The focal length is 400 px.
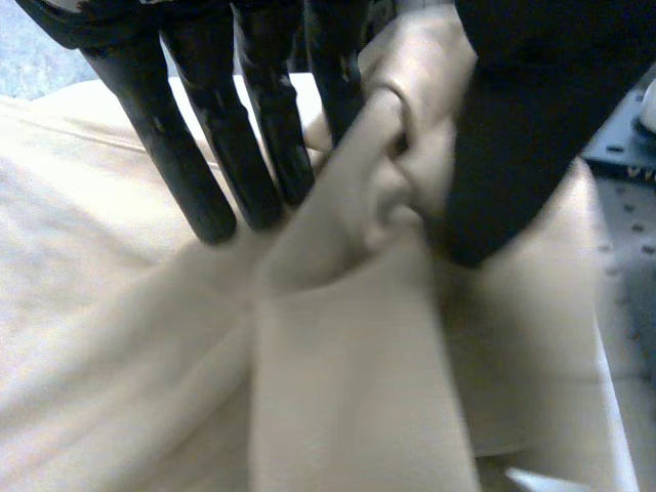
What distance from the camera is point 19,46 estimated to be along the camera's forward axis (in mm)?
757

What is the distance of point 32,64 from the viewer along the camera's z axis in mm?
780

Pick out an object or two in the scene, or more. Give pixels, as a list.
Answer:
- shorts (349, 390)

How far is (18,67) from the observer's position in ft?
2.490

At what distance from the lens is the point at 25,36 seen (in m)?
0.763
